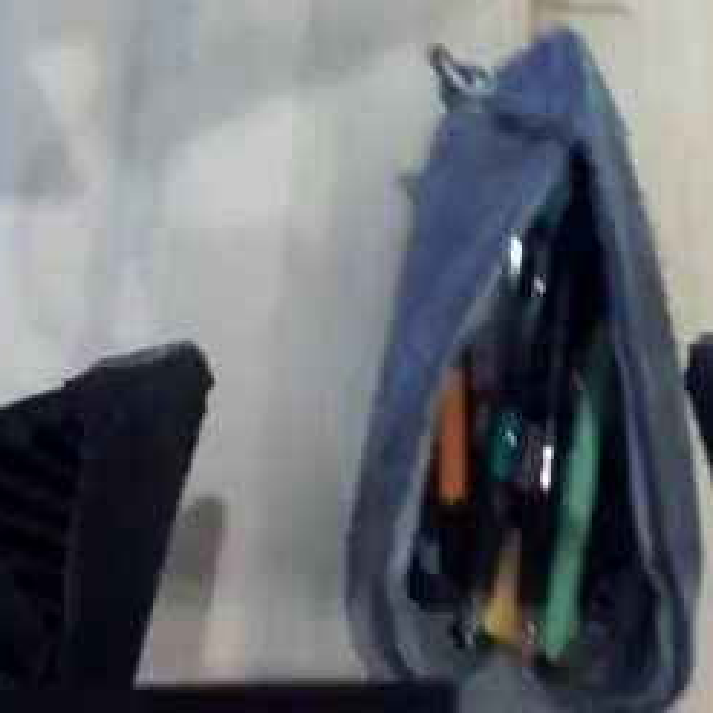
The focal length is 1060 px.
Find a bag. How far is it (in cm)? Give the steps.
Pixel: (523, 414)
Opposite edges: (523, 47), (523, 656)
Apparent span = 656 - 47 = 609 px
True span ≈ 21.5 cm
Distance = focal length * true span / apparent span = 1060 * 21.5 / 609 = 37.4 cm
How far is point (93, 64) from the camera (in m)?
0.405
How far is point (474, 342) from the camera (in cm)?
37.3
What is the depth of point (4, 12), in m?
0.403
